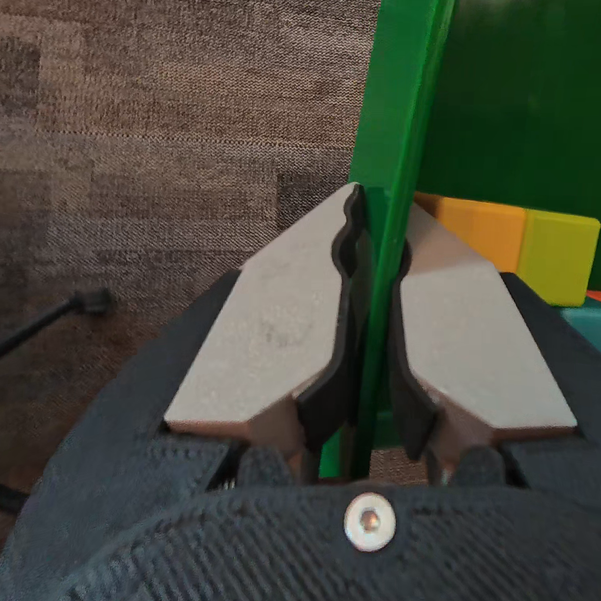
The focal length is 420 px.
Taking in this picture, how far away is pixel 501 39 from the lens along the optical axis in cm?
16.5

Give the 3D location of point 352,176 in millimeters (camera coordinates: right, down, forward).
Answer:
(21, -49, 156)

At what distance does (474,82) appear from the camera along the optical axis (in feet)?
0.56

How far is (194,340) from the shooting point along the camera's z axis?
8.5cm

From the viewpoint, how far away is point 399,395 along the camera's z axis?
78mm

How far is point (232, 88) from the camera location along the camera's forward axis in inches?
37.98

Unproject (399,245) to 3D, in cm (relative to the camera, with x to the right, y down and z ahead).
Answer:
(2.4, -1.4, 9.7)

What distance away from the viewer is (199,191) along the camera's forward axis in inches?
38.79

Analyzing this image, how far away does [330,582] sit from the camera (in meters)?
0.05

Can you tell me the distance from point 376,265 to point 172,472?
2.40 inches

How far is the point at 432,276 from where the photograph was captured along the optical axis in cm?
9.0

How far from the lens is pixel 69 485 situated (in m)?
0.07

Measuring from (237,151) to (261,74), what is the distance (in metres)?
0.20

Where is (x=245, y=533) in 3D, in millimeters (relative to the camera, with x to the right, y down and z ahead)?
(-5, 26, 56)
